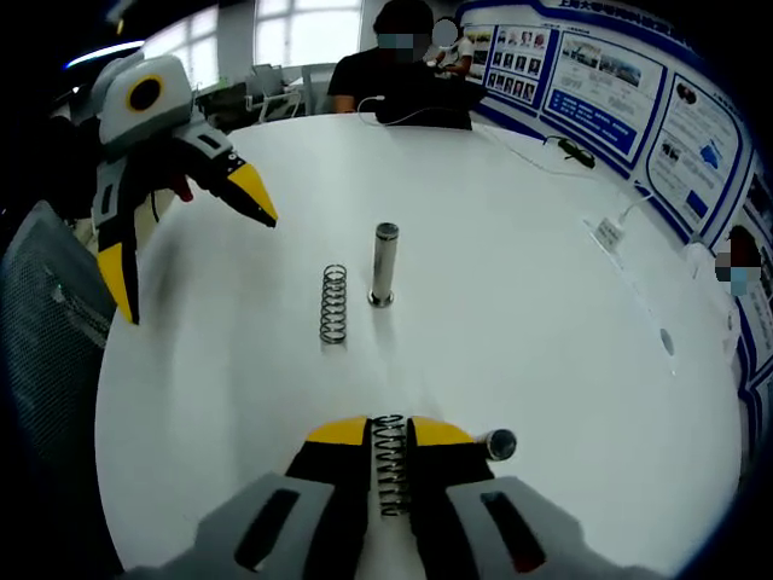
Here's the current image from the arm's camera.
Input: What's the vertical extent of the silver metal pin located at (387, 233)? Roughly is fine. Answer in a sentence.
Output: It's 0.06 meters tall.
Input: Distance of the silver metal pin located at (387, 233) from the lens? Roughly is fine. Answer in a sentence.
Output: The camera is 0.12 meters from the silver metal pin located at (387, 233).
